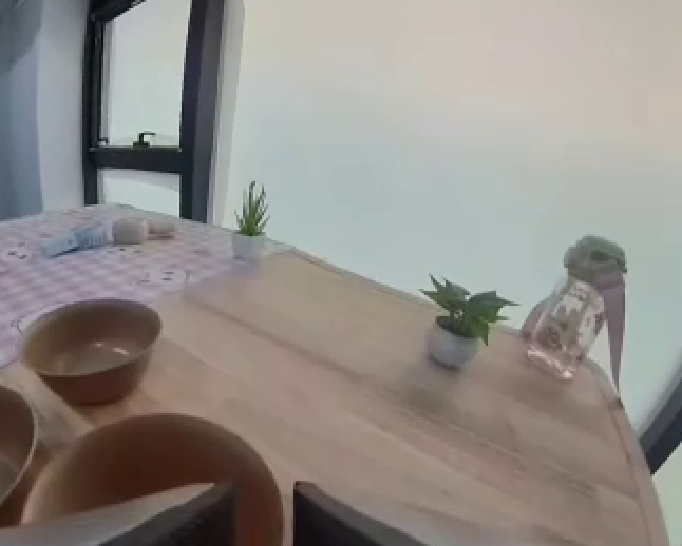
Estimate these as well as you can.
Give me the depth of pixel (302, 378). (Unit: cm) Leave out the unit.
28.3
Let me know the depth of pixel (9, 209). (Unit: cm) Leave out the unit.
143.7
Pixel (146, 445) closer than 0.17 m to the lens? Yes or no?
Yes
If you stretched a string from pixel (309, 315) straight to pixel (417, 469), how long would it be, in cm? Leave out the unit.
24.2
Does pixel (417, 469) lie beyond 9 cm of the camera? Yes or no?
Yes
